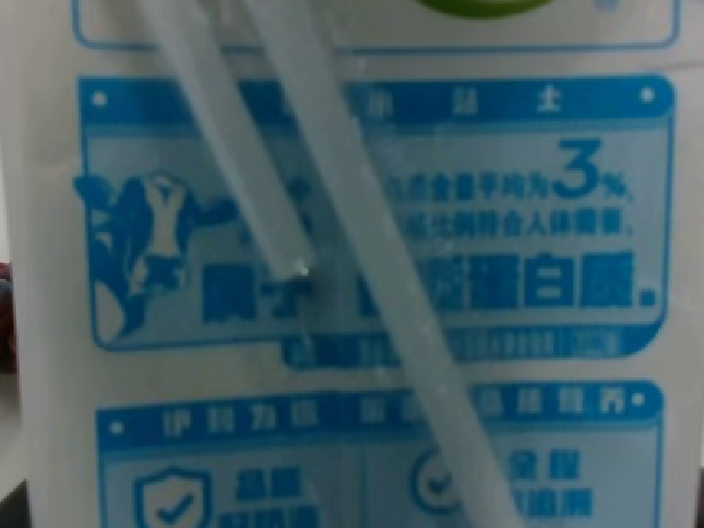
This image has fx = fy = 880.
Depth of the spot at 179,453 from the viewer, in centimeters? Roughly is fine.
7 cm.
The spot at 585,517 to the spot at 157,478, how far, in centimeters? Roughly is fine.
4 cm.
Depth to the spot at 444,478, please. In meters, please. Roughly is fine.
0.08 m.
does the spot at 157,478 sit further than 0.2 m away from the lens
No.
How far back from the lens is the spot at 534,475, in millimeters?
79 mm.
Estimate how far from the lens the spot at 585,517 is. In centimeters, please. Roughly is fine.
8 cm.
